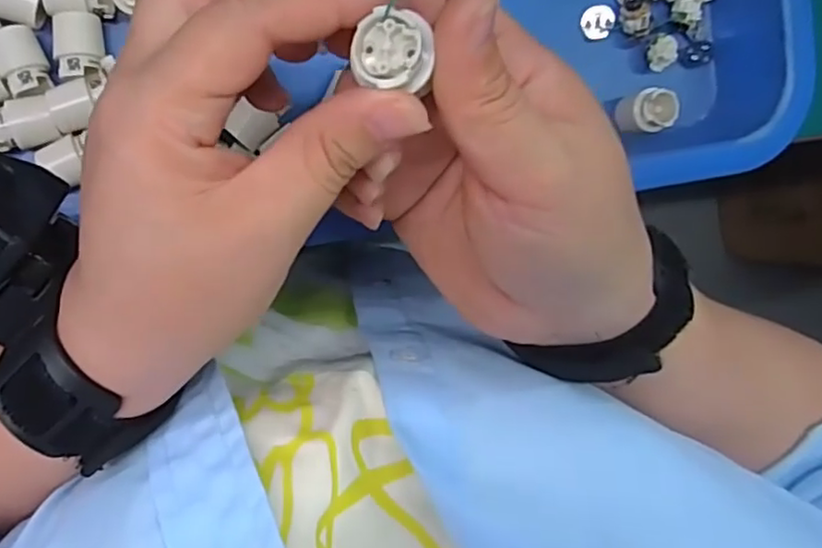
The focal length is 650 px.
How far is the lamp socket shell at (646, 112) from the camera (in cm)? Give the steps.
Opposite edges: (613, 110), (680, 110)
Physical size: about 3.4 cm
Apparent size = 680 - 613 = 67 px
Depth = focal length * physical size / apparent size = 650 * 3.4 / 67 = 33.0 cm
